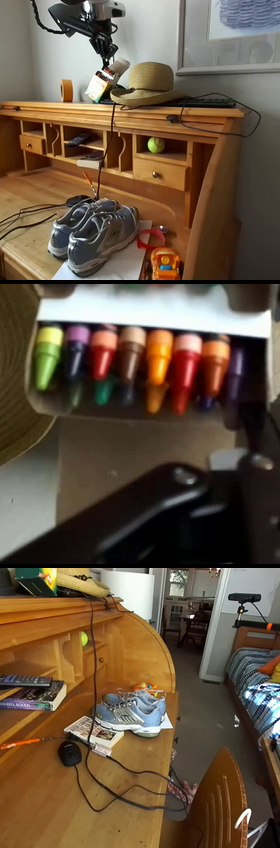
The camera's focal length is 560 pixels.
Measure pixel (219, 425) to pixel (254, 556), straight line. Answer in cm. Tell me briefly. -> The distance from pixel (219, 425) to pixel (254, 556) is 7.9 cm.
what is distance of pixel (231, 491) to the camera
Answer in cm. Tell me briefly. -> From the viewpoint of this photo, pixel (231, 491) is 12.6 cm away.
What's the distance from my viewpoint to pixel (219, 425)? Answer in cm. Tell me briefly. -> Pixel (219, 425) has a depth from the camera of 16.7 cm.
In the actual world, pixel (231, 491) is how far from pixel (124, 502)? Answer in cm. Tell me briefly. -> Measured in 3D, the distance from pixel (231, 491) to pixel (124, 502) is 2.7 cm.
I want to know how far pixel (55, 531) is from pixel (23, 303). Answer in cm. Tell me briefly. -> The segment joining pixel (55, 531) and pixel (23, 303) has a length of 14.4 cm.
